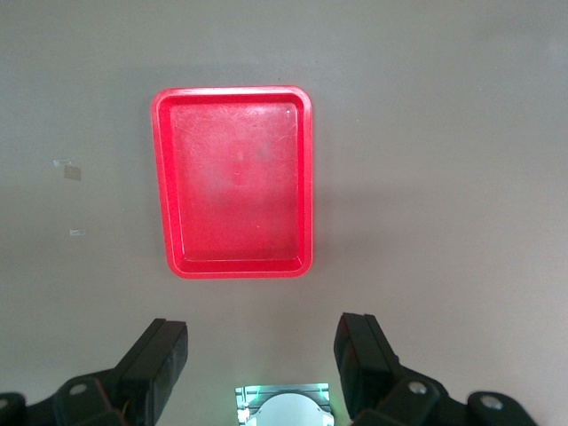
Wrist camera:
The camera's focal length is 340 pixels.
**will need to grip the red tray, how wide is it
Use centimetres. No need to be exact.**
26 cm

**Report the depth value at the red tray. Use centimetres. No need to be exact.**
60 cm

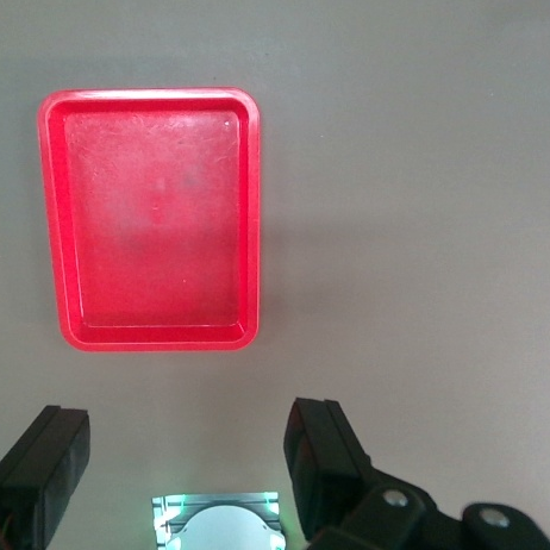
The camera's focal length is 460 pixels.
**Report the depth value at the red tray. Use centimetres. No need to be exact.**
58 cm

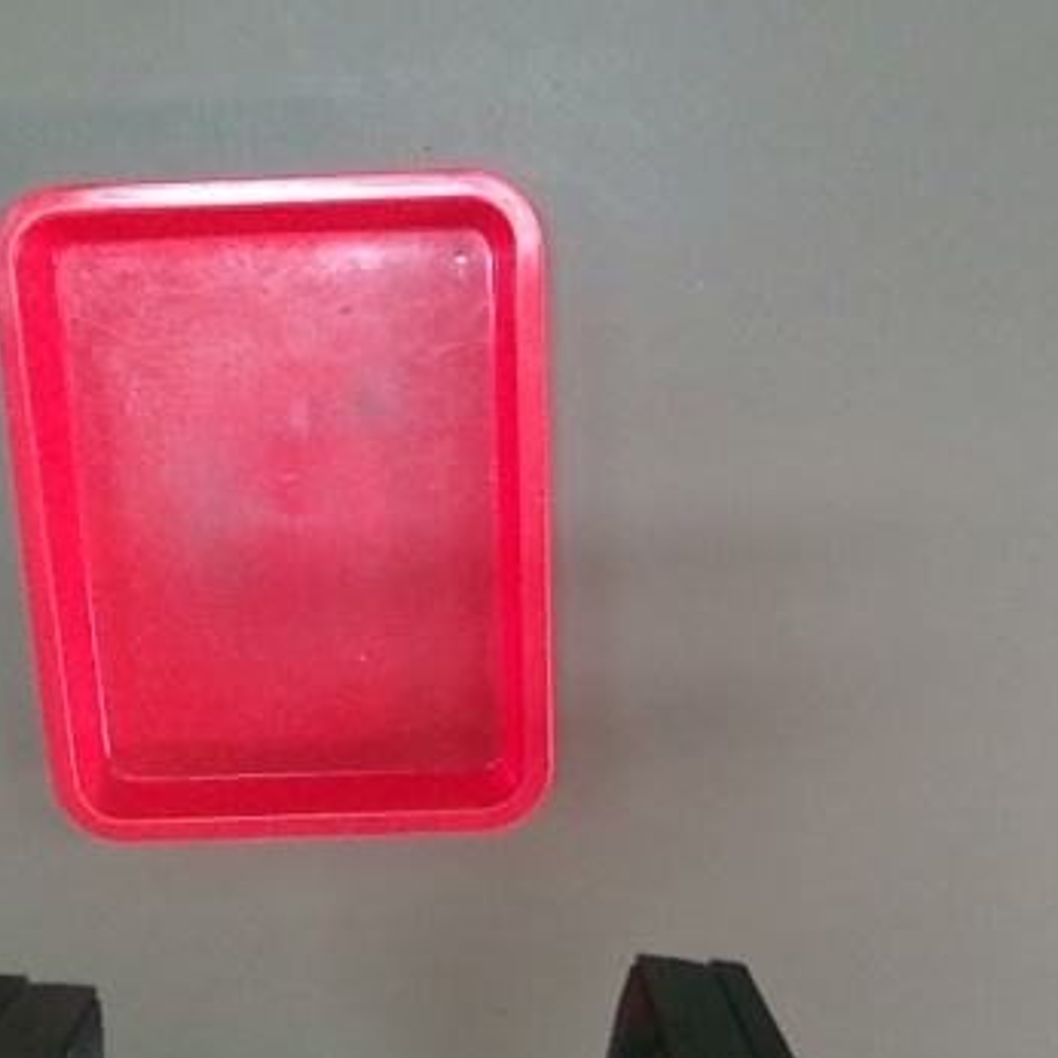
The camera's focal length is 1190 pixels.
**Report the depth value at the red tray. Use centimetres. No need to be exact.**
60 cm

